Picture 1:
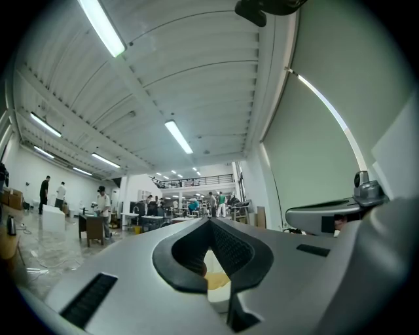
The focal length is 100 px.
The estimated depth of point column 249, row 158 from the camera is 2.95 m.
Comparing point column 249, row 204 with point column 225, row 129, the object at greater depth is point column 249, row 204.
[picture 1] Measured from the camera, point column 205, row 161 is 3.54 m away.
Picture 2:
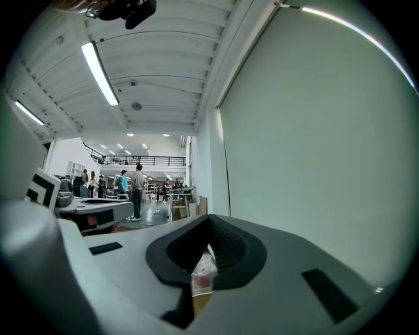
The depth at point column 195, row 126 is 2.50 m.
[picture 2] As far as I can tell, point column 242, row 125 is 1.03 m from the camera.
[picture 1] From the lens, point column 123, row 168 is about 3.76 m away.
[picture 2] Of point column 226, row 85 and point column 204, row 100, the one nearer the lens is point column 226, row 85.
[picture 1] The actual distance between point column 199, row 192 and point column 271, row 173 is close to 3.73 m.
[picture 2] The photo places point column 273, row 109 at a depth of 0.60 m.
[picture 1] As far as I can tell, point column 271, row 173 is 1.99 m from the camera.
